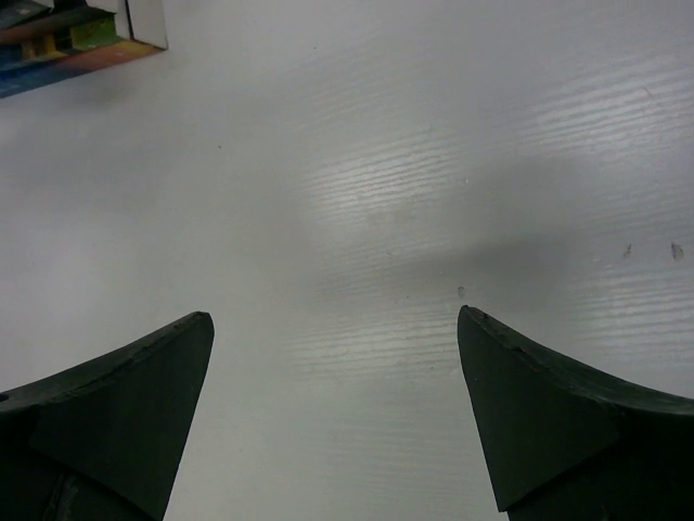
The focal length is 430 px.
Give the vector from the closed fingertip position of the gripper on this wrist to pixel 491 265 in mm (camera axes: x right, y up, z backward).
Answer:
(75, 18, -61)

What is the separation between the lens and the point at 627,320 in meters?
0.190

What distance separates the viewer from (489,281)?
212 millimetres

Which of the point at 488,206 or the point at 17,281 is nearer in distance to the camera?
the point at 488,206

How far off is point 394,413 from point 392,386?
0.017 meters

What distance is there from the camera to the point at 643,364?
0.191 meters

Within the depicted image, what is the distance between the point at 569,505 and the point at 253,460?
27.4cm

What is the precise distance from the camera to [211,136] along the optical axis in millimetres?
264

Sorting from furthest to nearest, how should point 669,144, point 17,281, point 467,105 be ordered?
point 17,281 > point 467,105 > point 669,144

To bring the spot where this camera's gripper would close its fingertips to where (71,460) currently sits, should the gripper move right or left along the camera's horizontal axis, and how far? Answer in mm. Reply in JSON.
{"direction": "left", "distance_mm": 44}

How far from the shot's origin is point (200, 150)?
0.270m

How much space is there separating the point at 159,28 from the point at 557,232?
10.05 inches

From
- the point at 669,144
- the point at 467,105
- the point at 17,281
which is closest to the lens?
the point at 669,144

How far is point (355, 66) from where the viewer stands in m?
0.218

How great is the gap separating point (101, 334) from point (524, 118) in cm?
34.9

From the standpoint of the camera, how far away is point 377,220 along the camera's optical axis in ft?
0.755

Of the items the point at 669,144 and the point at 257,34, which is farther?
the point at 257,34

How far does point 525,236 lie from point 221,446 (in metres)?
0.260

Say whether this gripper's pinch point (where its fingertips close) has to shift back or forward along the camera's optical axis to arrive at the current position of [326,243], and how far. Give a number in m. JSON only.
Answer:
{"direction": "forward", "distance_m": 0.097}

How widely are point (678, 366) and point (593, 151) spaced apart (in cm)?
10.1

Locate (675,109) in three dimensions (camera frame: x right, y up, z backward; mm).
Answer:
(129, 61, -168)

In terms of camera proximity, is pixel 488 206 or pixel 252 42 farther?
pixel 252 42

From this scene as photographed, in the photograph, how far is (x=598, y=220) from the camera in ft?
0.613

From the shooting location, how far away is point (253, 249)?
26.9 cm

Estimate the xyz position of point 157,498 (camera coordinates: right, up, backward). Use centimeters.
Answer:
(-4.8, -5.9, -10.7)

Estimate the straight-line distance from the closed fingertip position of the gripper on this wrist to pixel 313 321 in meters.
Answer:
0.114

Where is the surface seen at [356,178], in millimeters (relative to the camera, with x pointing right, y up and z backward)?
(4, 46, -230)
